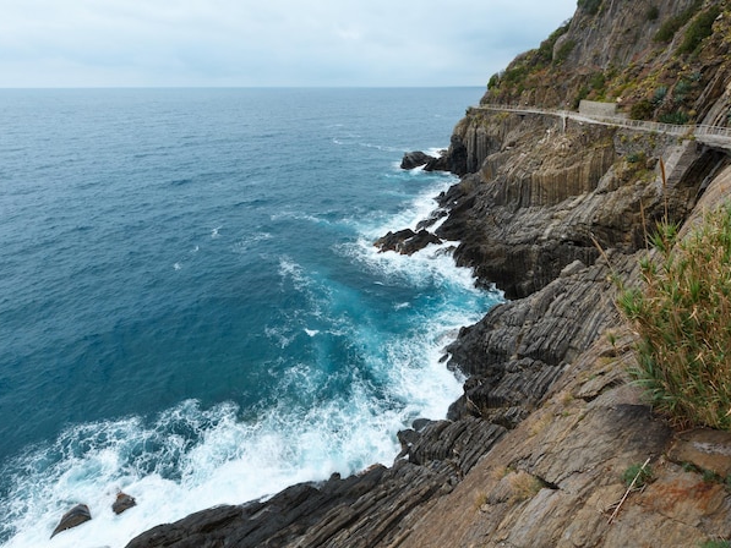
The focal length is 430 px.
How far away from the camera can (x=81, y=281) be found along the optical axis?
49388 millimetres

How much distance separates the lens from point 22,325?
1640 inches

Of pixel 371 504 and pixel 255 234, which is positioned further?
pixel 255 234

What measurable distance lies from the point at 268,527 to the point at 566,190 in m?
40.2

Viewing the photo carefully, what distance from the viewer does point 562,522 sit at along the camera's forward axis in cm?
1096

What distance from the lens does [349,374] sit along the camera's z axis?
1417 inches

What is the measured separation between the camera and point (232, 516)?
24280 millimetres

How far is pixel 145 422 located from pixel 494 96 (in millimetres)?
75217

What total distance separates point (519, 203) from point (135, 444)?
43.8 m

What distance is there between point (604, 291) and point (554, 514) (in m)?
21.5

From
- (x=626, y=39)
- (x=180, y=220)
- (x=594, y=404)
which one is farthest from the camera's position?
(x=180, y=220)

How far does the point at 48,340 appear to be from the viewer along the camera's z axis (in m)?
39.9

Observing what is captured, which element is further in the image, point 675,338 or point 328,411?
point 328,411

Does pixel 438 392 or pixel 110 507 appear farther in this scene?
pixel 438 392

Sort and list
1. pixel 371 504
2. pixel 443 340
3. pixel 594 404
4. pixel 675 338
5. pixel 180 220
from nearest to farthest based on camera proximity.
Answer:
pixel 675 338 → pixel 594 404 → pixel 371 504 → pixel 443 340 → pixel 180 220

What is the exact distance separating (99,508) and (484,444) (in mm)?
23473

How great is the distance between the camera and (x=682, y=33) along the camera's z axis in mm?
44298

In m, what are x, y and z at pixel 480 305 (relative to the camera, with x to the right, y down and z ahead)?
(11.72, 3.18, 43.91)

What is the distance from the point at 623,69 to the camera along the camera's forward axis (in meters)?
53.2

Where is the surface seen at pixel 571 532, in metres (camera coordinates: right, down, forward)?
(4.99, 6.28, 10.49)

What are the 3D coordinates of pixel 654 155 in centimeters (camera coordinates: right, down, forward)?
(2482, -1016, 3723)

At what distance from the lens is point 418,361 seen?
37.1m

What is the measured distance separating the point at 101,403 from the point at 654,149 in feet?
165
